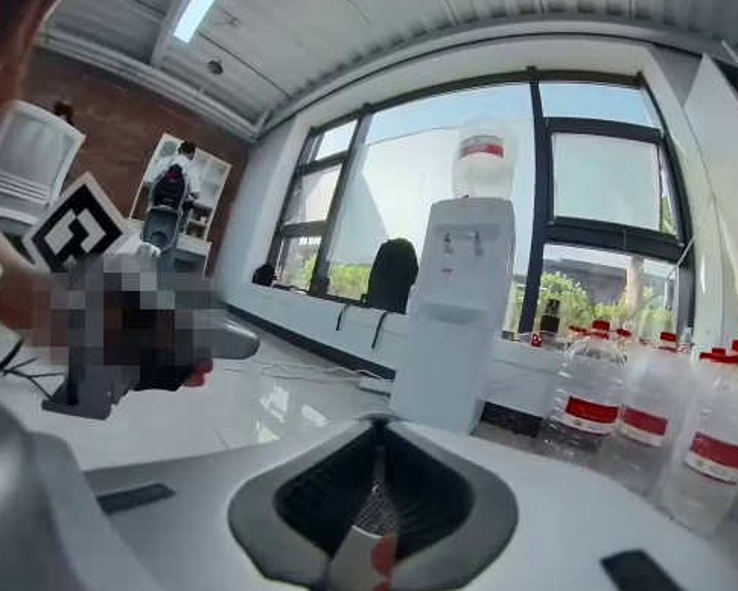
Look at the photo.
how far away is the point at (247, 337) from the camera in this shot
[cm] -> 16.5 centimetres
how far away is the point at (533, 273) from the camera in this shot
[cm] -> 106.1 centimetres
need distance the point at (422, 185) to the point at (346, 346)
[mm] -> 1333 millimetres
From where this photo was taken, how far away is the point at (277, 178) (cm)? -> 255.2 centimetres
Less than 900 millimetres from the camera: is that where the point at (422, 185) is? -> no
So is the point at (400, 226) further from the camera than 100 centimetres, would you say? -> yes
